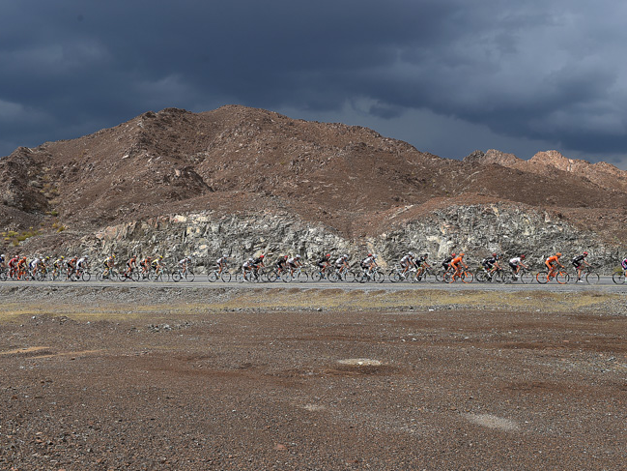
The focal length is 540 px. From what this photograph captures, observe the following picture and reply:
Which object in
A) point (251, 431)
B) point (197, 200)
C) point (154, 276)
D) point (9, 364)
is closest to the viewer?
point (251, 431)

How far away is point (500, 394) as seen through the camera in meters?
9.78

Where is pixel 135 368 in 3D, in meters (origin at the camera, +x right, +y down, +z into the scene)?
(-3.97, 2.98, 12.12)

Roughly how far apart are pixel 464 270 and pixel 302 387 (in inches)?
1073

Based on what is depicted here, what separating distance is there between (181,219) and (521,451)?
2133 inches

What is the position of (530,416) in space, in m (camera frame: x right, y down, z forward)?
(3.41, 2.84, 8.49)

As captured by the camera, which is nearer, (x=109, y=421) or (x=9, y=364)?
(x=109, y=421)

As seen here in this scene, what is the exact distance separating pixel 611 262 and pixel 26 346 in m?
41.7

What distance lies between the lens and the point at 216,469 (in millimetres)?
6405

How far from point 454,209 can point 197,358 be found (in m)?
40.2

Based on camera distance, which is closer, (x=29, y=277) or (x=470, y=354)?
(x=470, y=354)

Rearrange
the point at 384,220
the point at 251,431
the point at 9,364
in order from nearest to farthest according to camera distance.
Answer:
the point at 251,431
the point at 9,364
the point at 384,220

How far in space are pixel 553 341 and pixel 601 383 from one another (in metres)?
5.04

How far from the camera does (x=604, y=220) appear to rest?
198 feet

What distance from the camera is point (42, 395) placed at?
9.43 metres

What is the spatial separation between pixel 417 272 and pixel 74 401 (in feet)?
97.9

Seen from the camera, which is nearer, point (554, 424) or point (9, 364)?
point (554, 424)

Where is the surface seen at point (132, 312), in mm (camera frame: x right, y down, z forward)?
(-8858, 3791, 26586)

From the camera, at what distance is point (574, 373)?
37.3ft

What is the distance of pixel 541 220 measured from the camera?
47322 mm

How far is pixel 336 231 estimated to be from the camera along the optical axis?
5224 cm

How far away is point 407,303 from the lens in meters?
26.9

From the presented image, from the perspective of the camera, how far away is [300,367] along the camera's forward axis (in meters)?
12.3
